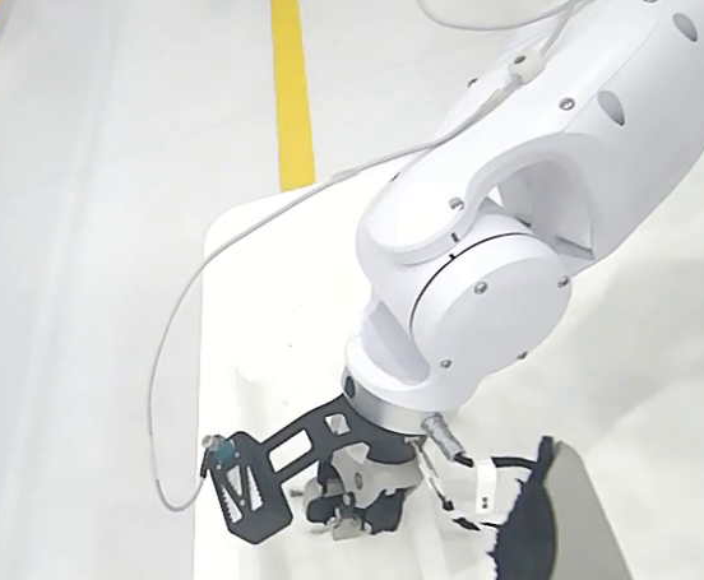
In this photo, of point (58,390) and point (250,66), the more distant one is point (250,66).
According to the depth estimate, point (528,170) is one foot from the camera.
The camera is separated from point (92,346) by five feet.
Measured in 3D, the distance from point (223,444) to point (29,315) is five feet.
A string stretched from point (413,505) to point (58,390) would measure four feet.
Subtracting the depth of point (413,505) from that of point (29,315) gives four feet.
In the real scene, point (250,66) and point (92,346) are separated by four feet, point to point.
